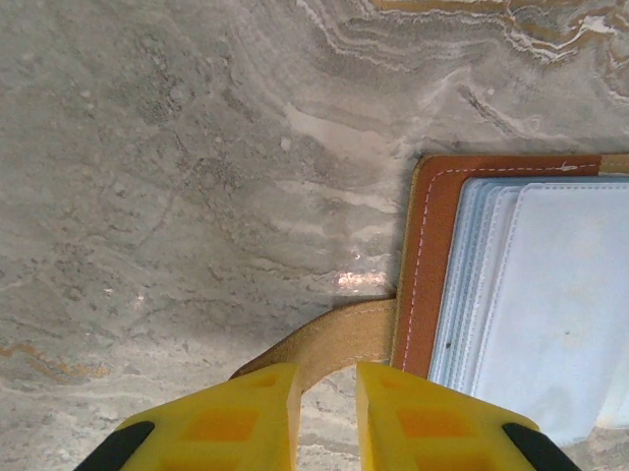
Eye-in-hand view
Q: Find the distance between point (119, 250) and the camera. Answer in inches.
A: 3.6 in
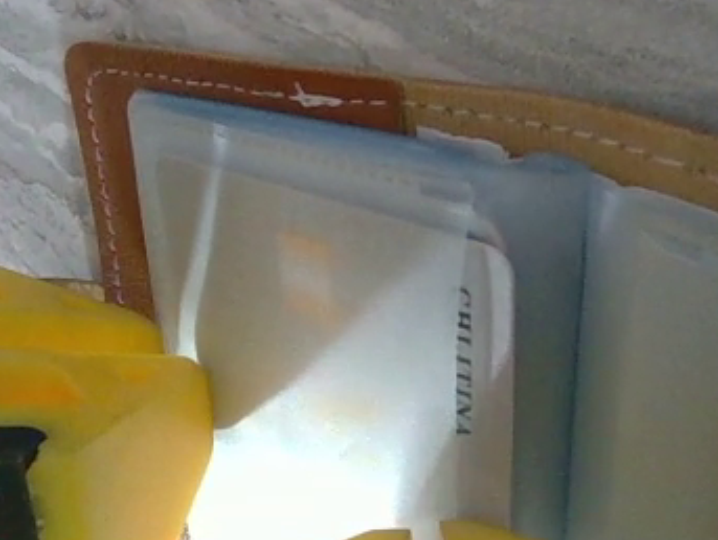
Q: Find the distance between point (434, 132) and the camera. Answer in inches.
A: 3.5 in
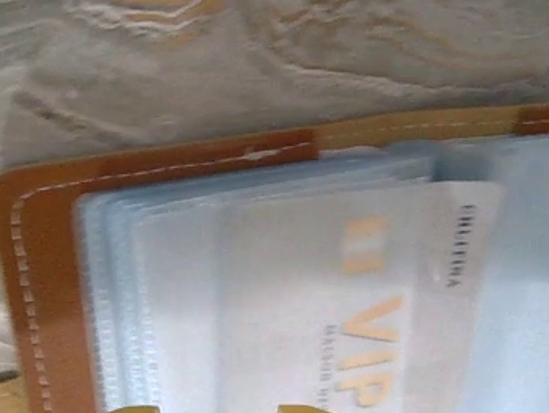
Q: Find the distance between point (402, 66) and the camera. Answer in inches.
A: 4.7 in
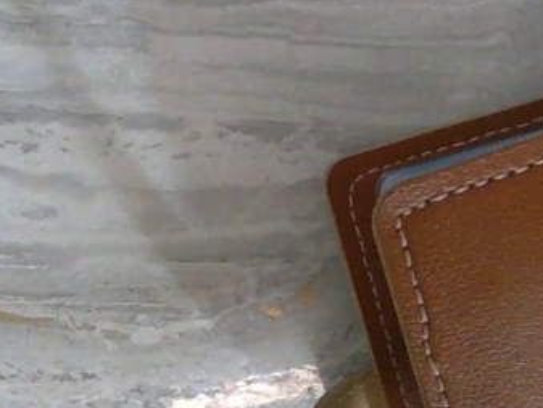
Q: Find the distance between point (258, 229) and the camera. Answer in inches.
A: 4.7 in
